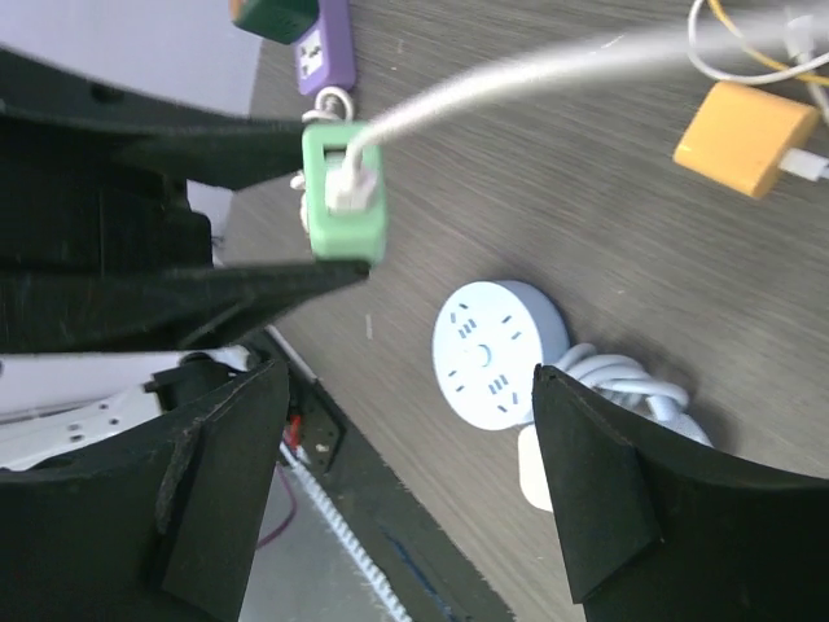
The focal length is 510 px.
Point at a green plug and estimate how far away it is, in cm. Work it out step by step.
Location: (275, 26)
Edges: (233, 22), (312, 22)
Apparent size = 312 - 233 = 79 px
Real size: about 6.7 cm
Depth = focal length * real size / apparent size = 510 * 6.7 / 79 = 43.3 cm
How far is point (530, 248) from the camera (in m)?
0.35
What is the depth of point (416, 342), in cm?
43.4
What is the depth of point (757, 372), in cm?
25.5
